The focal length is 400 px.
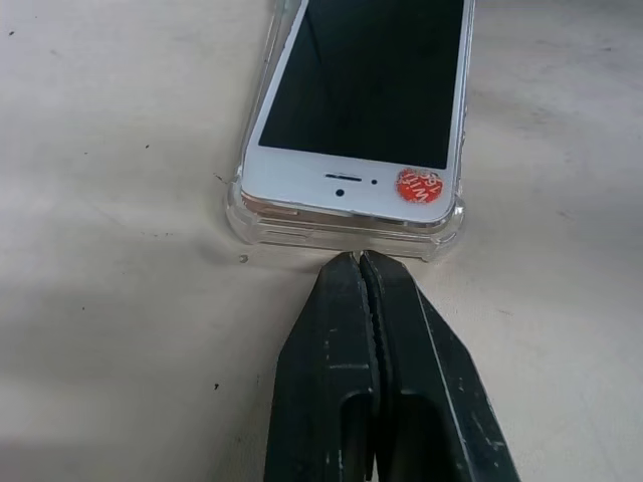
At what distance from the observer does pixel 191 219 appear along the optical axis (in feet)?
0.351

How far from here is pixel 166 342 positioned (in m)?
0.092

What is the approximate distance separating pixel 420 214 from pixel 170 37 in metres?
0.110

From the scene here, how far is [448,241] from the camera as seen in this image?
4.12 inches

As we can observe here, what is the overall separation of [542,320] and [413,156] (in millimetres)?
53

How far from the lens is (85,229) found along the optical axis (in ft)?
0.342

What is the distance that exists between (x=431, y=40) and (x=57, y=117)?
0.119 m

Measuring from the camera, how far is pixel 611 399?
0.089 metres

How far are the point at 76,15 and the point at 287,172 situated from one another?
0.368 ft

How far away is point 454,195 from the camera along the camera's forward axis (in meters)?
0.103

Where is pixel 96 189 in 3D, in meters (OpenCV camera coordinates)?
(-0.063, -0.015, 0.110)

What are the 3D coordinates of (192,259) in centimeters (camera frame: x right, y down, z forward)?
(-3.3, 0.4, 10.2)

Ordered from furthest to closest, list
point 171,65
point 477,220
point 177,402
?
point 171,65
point 477,220
point 177,402

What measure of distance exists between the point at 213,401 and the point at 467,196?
0.282 feet

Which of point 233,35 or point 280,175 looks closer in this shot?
point 280,175

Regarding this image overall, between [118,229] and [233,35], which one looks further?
[233,35]

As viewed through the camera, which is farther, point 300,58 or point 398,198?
point 300,58

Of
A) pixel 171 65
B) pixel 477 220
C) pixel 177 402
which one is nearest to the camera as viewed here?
pixel 177 402

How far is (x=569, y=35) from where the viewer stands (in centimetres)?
14.9

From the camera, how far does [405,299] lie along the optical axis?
0.075 m

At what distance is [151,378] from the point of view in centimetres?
8.8

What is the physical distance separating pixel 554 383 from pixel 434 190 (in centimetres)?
5.3

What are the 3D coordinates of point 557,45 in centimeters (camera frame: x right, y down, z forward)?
(8.8, -7.4, 14.6)
